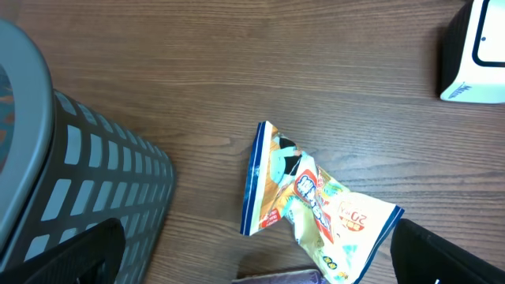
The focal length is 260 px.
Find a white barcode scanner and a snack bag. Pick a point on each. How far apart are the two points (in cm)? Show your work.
White barcode scanner: pixel (472, 83), depth ≈ 30.5 cm
Snack bag: pixel (344, 221), depth ≈ 31.6 cm
Offset across the image ≈ 22.7 cm
Depth offset = 31.6 - 30.5 = 1.1 cm
Total distance = sqrt(offset across the image^2 + depth offset^2) = sqrt(22.7^2 + 1.1^2) = 22.7 cm
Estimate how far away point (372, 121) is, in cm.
37.3
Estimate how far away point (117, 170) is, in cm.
22.3
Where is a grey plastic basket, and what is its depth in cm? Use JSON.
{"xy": [87, 174], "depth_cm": 18.4}
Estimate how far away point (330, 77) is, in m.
0.39
